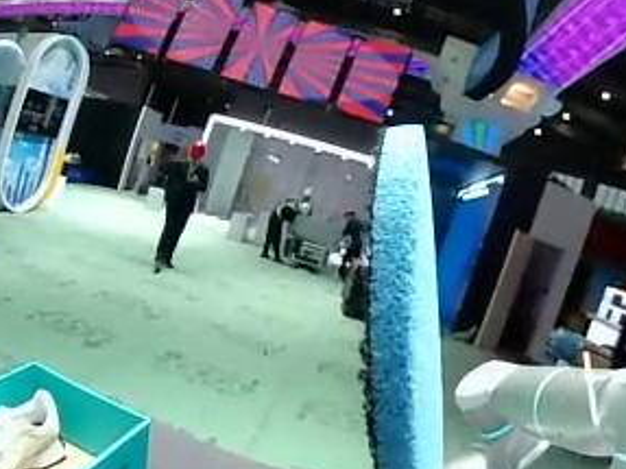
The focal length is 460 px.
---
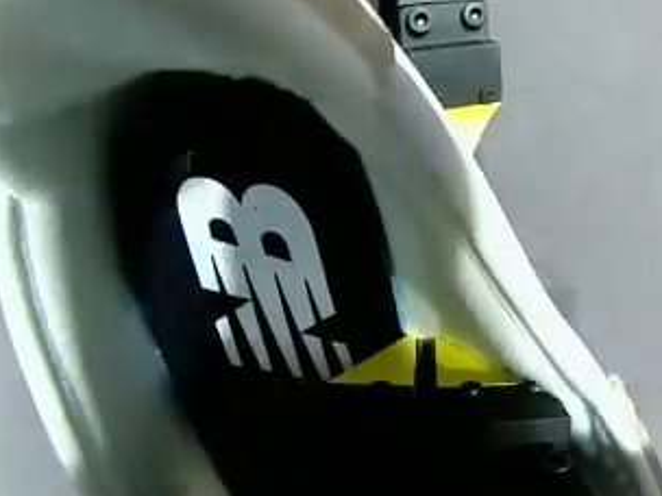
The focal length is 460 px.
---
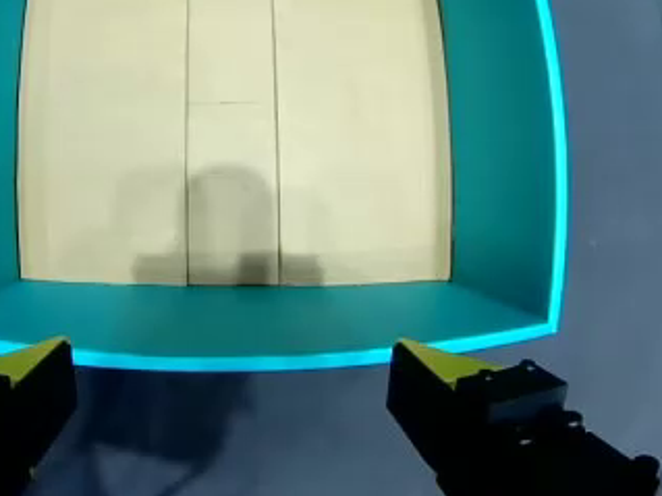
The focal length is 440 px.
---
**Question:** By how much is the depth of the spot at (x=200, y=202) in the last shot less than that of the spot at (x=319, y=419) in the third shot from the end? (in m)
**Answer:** 2.59 meters

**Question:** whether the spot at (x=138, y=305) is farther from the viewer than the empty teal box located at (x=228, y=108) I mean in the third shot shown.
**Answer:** Nope

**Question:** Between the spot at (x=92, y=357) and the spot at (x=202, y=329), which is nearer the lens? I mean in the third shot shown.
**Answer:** The spot at (x=92, y=357)

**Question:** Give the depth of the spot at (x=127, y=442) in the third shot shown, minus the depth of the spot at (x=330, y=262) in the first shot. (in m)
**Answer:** -7.01 meters

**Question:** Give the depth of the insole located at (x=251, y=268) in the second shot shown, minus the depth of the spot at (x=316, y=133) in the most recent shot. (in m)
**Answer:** -0.21 meters

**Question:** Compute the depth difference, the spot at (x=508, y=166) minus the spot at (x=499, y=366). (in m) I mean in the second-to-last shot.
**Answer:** 0.06 meters

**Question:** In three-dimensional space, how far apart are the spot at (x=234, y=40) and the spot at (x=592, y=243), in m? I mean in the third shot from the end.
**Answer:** 6.39 meters

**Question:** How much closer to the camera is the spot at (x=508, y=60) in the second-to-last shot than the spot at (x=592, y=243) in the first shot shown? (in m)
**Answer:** 5.53 meters

